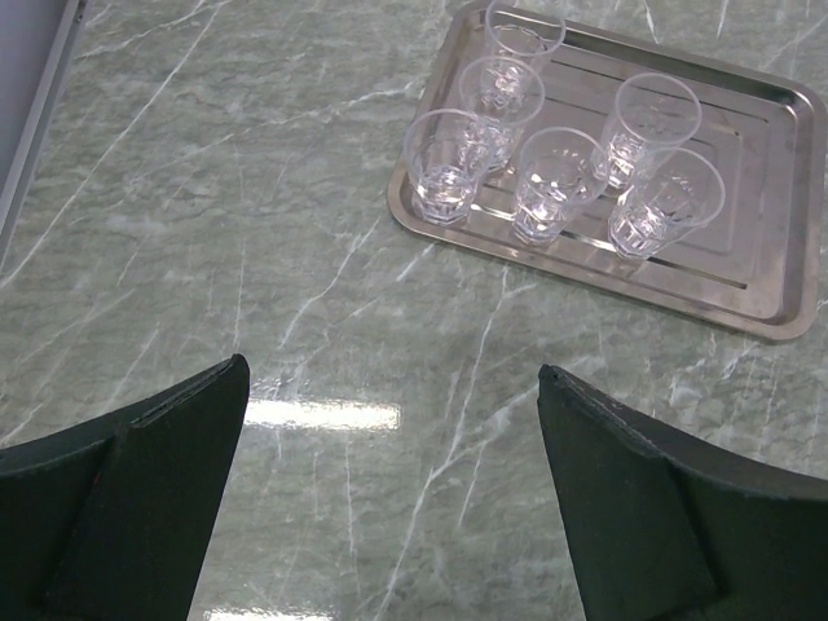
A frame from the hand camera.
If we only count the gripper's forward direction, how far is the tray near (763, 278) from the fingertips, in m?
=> Approx. 0.203 metres.
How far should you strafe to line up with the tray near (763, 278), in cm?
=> 28.8 centimetres to the right.
